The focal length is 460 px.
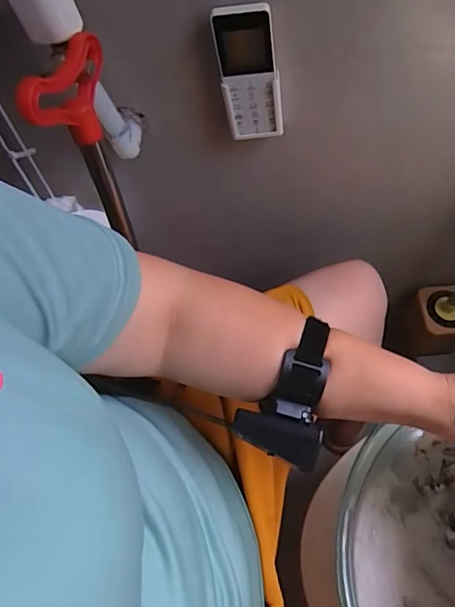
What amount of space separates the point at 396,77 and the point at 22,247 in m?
0.431

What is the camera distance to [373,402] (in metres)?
0.341

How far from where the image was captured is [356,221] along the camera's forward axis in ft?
2.266

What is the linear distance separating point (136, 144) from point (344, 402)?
0.351 m

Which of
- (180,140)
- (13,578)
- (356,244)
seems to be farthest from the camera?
(356,244)

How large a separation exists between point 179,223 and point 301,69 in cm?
31.8

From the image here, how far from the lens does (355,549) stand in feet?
1.498

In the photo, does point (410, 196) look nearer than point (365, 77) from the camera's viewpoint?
No

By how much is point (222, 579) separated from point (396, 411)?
6.97 inches

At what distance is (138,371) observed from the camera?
366 mm

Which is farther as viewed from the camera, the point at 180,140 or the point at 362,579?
the point at 180,140

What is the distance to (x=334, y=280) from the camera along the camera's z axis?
60.6 cm

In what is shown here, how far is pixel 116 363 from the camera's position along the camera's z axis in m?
0.359

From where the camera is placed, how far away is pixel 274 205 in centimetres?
67.2

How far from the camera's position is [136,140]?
0.507 metres

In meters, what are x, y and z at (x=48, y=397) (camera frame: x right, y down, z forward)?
(-0.084, 0.043, 0.235)

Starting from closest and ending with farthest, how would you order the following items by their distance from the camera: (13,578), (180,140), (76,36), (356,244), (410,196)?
(13,578) < (76,36) < (180,140) < (410,196) < (356,244)

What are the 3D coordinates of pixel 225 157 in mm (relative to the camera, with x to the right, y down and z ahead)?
(-1, -193, 583)

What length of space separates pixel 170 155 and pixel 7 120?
0.595 ft

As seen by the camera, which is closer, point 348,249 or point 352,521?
point 352,521

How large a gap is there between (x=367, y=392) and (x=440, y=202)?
422 millimetres

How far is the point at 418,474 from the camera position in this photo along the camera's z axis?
0.480 metres

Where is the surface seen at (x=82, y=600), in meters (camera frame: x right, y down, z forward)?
(-0.060, 0.126, 0.216)
